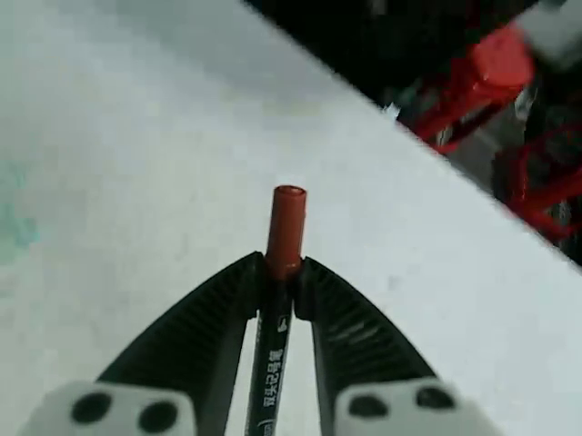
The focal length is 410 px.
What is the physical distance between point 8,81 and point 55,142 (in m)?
0.057

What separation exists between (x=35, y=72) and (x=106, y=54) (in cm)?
5.5

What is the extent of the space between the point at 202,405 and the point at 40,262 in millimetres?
251

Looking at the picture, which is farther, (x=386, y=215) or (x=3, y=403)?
(x=386, y=215)

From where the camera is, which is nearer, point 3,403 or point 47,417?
point 47,417

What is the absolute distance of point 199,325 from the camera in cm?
10.2

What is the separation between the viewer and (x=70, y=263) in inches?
11.19

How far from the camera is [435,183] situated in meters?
0.465

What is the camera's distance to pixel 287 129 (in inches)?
15.63

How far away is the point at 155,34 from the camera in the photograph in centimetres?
36.3

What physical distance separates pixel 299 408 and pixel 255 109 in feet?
0.863

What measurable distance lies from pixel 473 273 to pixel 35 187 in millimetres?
416

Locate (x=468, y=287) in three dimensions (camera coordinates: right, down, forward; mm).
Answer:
(181, 74, 440)

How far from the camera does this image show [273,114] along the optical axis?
0.395m

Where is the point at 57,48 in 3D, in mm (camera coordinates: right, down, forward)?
(-190, -134, 323)

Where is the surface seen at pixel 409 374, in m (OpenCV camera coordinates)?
(0.023, 0.033, 0.087)

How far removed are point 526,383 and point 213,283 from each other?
437 mm

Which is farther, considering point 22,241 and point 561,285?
point 561,285

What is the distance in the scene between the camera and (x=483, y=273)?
455 mm

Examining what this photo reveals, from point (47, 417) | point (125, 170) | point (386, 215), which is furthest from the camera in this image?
point (386, 215)

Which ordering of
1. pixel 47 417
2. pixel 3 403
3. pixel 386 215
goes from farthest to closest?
1. pixel 386 215
2. pixel 3 403
3. pixel 47 417

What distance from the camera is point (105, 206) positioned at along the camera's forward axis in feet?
1.002

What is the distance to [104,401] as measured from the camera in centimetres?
7.3
